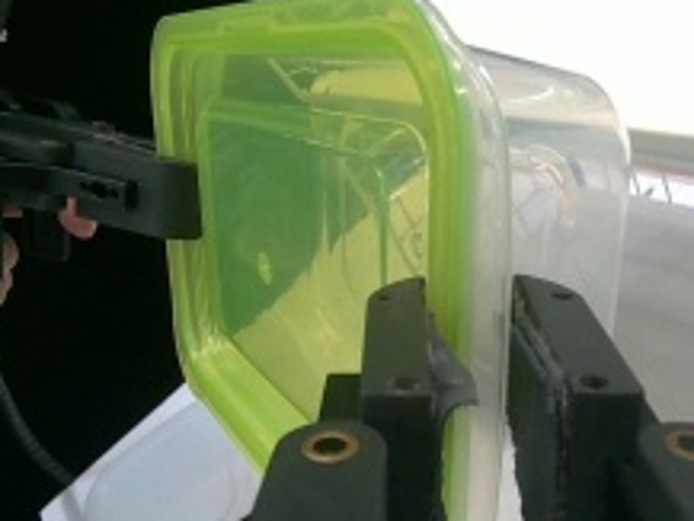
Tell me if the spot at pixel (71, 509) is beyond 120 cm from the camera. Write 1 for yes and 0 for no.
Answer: 0
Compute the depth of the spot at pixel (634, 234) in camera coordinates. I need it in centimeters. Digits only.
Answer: 44.2
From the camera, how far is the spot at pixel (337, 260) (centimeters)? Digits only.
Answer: 19.5
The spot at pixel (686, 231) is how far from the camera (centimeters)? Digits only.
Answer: 41.7
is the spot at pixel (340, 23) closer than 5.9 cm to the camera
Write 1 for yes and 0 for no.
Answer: 0
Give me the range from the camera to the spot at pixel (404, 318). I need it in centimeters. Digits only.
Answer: 9.4
